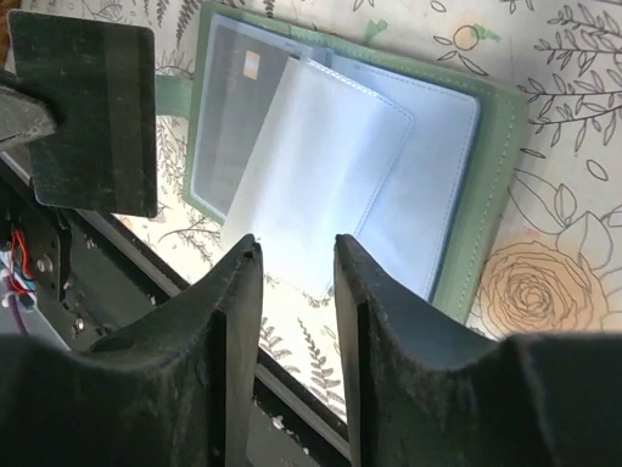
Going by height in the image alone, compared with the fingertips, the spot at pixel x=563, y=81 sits higher.
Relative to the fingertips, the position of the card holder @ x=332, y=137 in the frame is higher.
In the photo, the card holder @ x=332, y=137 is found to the right of the gripper.
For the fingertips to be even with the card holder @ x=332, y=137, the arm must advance 2.4 inches.
